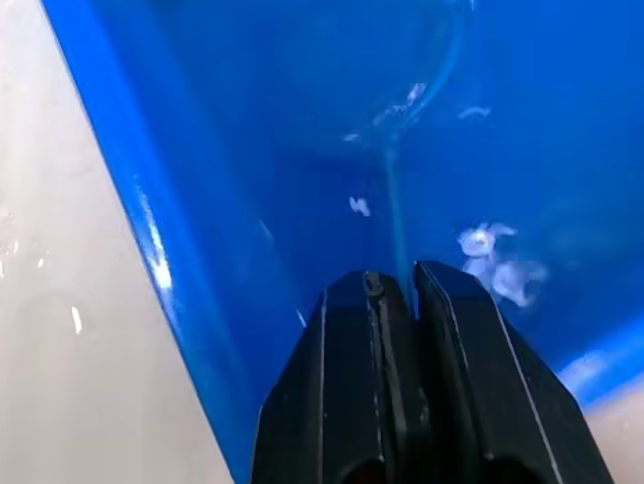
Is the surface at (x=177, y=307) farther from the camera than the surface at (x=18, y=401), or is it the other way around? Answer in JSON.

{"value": "surface at (x=18, y=401)"}

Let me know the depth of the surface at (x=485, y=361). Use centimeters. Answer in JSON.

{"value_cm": 6.2}

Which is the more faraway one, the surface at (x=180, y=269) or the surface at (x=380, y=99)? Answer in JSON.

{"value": "surface at (x=380, y=99)"}

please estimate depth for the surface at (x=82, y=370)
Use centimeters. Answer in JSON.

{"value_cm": 19.5}

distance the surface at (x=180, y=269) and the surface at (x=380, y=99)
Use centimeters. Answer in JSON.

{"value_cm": 7.5}

